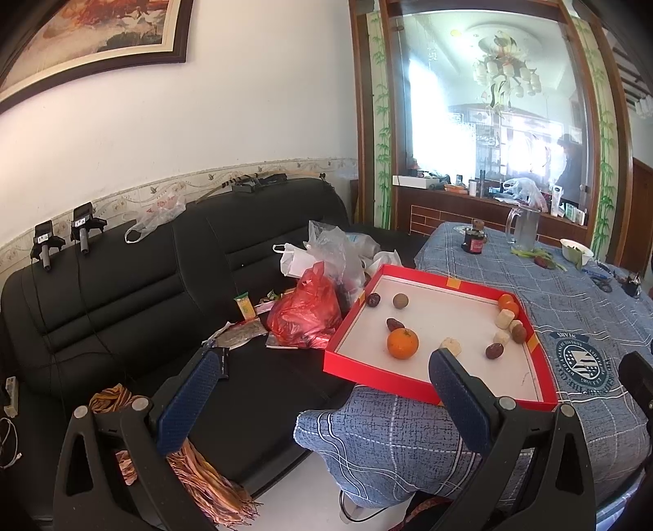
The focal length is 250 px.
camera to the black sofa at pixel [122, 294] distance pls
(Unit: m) 0.641 metres.
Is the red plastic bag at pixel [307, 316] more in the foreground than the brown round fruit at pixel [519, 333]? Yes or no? No.
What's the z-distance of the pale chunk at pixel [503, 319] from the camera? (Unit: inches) 12.0 inches.
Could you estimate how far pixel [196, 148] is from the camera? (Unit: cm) 95.1 centimetres.
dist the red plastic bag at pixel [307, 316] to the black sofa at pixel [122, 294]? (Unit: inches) 24.9 inches.
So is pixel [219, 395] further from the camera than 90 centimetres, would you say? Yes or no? No.
